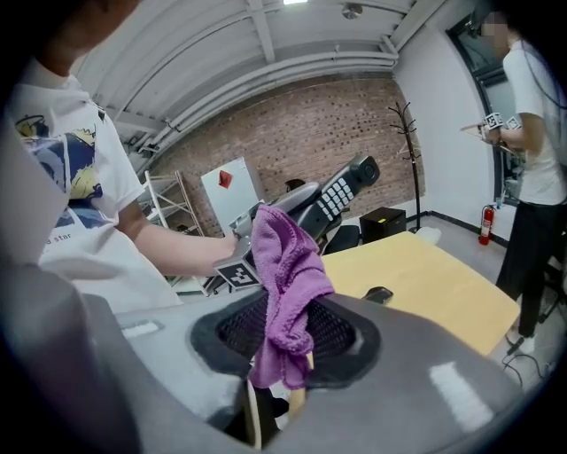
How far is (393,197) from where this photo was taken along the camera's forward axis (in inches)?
69.09

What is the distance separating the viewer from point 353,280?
431mm

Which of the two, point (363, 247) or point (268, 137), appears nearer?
point (363, 247)

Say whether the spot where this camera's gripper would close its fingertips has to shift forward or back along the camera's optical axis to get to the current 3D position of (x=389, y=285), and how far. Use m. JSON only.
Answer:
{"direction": "forward", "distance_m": 0.237}

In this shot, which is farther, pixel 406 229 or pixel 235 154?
pixel 235 154

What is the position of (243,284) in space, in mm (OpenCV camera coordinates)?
(-59, 80, 168)

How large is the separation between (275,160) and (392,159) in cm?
176.3

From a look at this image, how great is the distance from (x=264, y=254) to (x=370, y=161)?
190 mm

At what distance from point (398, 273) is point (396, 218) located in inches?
46.18

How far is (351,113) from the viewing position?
1.447 meters

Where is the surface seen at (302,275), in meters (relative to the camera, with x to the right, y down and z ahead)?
(0.011, 0.036, 0.093)

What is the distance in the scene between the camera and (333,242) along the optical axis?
1.316m

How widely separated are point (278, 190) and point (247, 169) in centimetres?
69.2

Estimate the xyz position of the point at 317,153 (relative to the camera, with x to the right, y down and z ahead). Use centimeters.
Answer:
(42.3, -99.0, 167.9)

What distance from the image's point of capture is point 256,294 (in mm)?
81

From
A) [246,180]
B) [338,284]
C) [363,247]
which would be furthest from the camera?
[246,180]

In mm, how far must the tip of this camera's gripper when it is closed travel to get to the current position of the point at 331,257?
563

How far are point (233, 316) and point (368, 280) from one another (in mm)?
483

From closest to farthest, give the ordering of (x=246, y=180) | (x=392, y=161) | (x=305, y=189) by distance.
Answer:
(x=305, y=189) < (x=246, y=180) < (x=392, y=161)

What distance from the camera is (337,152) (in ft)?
5.407

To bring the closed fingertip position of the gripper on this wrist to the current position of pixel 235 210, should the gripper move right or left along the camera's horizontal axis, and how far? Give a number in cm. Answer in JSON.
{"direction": "left", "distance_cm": 53.7}

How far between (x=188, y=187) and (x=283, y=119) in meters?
1.877

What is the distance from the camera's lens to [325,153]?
1.670 m

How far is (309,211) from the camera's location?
16.8cm

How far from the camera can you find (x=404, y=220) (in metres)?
1.236

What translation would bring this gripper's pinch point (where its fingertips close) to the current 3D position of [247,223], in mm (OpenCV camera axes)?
(-50, -57, 82)

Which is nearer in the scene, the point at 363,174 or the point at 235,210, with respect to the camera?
the point at 363,174
